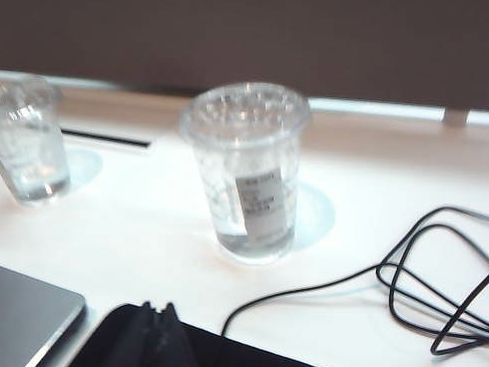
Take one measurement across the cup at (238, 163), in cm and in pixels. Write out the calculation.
True size ≈ 13.8 cm
Edges: (226, 253), (250, 84)
Size in the image = √((250 − 226)² + (253 − 84)²) = 171 px
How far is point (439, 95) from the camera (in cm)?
48.4
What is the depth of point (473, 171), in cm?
42.8
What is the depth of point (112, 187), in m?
0.487
